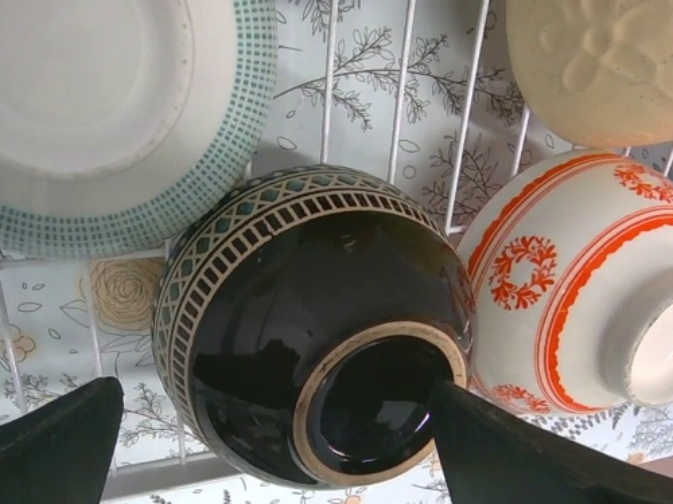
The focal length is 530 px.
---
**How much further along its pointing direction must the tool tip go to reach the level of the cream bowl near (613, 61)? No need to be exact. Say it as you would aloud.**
Eight centimetres.

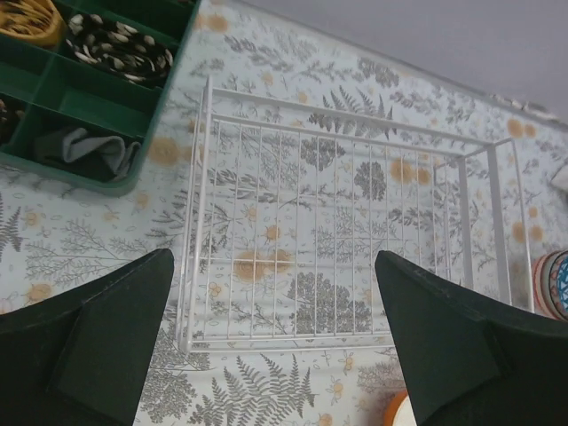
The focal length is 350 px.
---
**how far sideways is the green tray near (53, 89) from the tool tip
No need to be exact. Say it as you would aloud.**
Left by twenty-four centimetres.

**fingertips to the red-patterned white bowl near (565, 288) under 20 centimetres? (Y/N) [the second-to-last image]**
Y.

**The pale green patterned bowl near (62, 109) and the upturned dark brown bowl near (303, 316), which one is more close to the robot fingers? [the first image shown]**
The upturned dark brown bowl.

